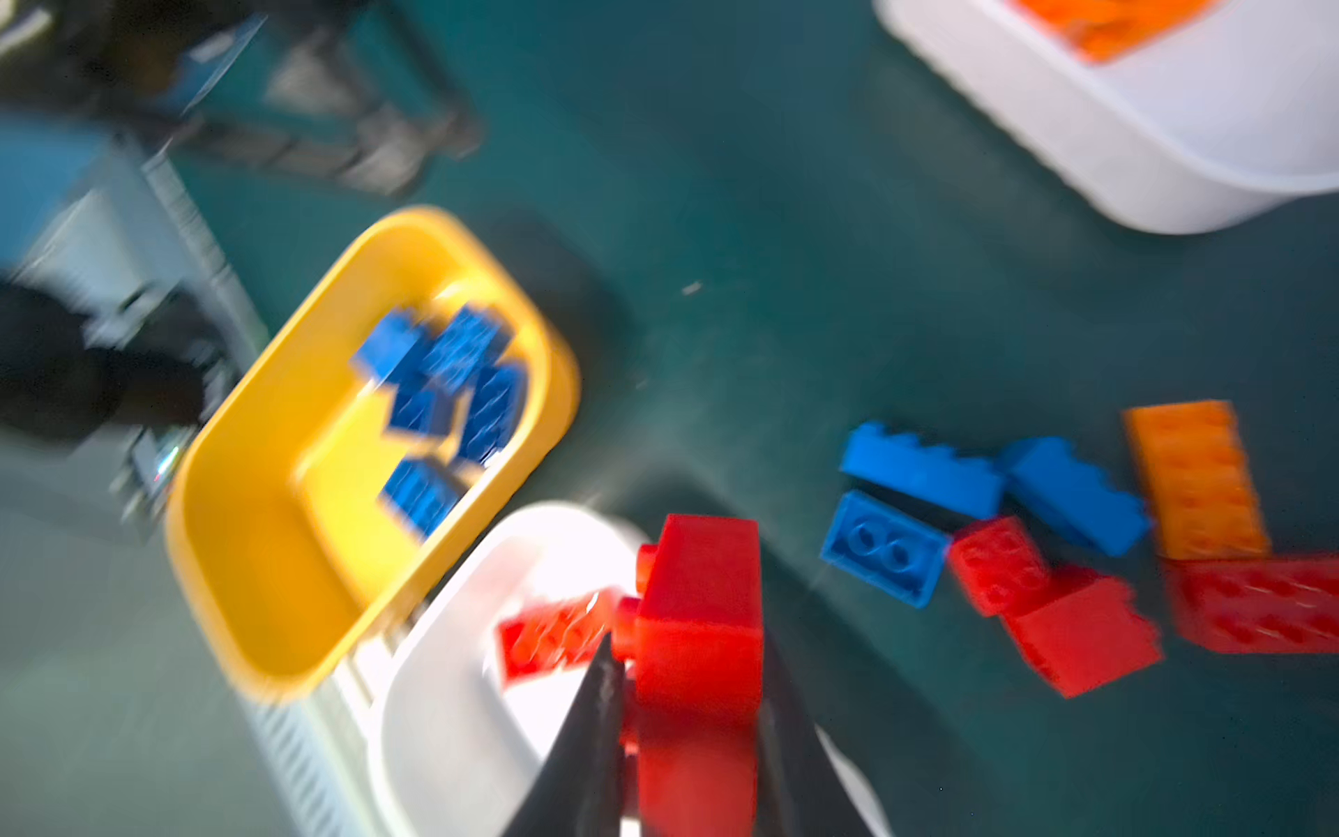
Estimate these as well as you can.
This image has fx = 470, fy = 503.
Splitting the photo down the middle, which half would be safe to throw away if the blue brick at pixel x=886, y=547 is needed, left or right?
left
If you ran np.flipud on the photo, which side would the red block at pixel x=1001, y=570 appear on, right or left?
right
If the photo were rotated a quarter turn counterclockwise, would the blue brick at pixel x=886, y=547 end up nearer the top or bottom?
top
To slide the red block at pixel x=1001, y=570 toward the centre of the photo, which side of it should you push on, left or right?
right
